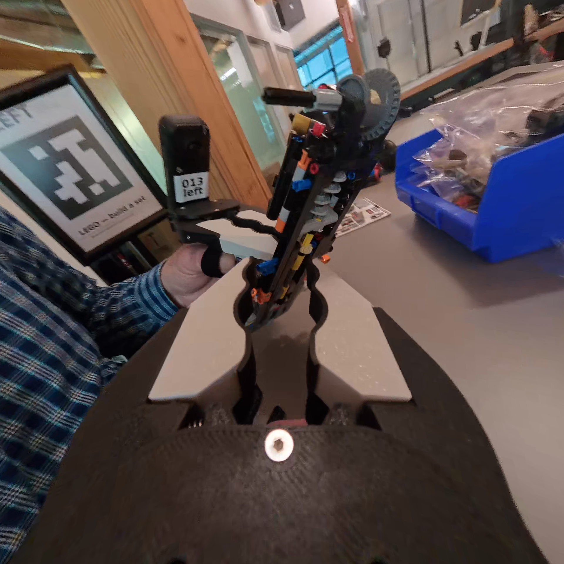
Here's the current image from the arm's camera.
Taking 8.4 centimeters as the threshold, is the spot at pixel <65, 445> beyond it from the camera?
Yes.
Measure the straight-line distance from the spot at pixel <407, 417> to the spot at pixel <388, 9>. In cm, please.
Straight line: 715.7 centimeters.
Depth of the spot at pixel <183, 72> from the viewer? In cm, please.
Maybe 51.7 centimeters.
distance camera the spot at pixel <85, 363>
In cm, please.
Somewhere near 26.4 centimeters.
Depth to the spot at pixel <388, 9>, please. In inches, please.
I'd estimate 177.8 inches.
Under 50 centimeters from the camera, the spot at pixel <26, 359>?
Yes.
